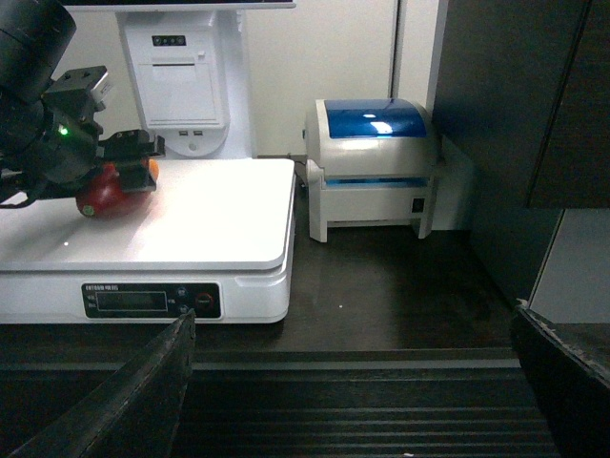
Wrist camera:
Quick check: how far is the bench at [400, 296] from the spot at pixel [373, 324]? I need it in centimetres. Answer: 6 cm
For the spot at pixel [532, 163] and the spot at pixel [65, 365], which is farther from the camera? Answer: the spot at pixel [65, 365]
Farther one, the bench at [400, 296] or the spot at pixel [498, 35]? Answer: the bench at [400, 296]
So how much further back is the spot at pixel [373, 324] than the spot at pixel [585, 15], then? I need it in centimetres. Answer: 19 cm
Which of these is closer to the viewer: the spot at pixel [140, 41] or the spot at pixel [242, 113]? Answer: the spot at pixel [140, 41]
